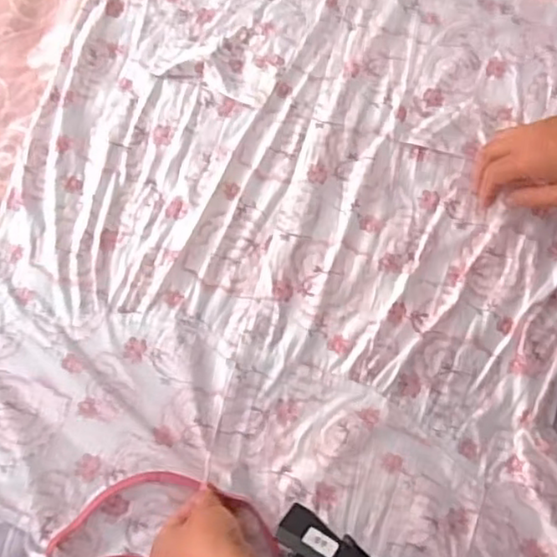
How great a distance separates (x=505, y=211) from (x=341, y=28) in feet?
0.818

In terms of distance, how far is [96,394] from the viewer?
0.606 m

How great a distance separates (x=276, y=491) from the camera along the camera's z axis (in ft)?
1.923

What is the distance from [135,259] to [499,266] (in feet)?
1.108

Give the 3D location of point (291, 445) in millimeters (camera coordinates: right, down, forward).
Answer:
(14, 142, 597)

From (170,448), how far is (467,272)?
1.003 feet

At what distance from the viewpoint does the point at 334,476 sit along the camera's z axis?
22.74 inches

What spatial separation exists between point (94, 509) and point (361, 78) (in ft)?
1.498

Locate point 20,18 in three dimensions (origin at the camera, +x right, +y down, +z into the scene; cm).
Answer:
(-26.8, -27.4, 68.9)

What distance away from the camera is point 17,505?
587mm

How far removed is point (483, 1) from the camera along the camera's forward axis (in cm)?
64.7

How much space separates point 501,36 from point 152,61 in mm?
355

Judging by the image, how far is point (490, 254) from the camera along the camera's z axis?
603 mm

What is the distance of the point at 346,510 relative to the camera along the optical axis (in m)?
0.572

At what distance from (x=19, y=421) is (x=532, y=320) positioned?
0.458 m

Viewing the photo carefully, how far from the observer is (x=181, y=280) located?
622 mm

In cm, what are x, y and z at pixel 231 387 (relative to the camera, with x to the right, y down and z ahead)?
(-3.9, 9.3, 59.9)

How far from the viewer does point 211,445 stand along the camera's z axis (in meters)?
0.595
